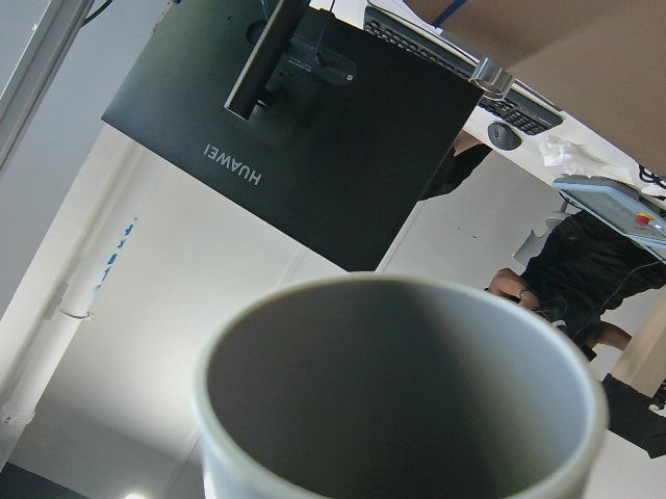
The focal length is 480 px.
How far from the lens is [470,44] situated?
629 millimetres

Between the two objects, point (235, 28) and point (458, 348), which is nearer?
point (458, 348)

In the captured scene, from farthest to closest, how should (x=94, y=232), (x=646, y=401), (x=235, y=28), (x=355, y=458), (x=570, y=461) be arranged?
(x=94, y=232)
(x=646, y=401)
(x=235, y=28)
(x=355, y=458)
(x=570, y=461)

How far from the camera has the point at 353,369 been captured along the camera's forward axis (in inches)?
5.88

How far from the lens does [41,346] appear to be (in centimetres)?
224.4

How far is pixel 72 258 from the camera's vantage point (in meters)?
2.214

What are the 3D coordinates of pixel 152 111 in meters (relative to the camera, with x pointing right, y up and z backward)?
(-0.295, 0.221, -0.779)

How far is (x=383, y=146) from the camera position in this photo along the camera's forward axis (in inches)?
26.82

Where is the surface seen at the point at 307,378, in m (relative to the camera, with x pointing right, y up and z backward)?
(-0.008, -0.039, -0.144)

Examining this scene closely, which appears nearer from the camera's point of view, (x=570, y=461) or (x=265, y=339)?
(x=570, y=461)

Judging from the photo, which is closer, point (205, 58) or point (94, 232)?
point (205, 58)

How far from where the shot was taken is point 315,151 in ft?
2.295

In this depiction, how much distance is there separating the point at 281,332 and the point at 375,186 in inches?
22.06

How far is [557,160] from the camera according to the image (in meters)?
1.070

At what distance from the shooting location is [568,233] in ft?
5.922

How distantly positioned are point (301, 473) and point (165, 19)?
0.835 m

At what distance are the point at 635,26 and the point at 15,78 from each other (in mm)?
662

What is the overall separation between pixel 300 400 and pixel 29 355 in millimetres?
2583

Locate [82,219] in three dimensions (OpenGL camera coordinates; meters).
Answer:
(-1.113, 0.124, -2.128)

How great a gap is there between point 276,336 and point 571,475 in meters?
0.077

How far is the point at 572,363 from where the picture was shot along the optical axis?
113 mm

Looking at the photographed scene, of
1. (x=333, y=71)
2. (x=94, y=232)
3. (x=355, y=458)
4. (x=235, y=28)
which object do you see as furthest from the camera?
(x=94, y=232)

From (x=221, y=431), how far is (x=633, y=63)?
55.7 centimetres
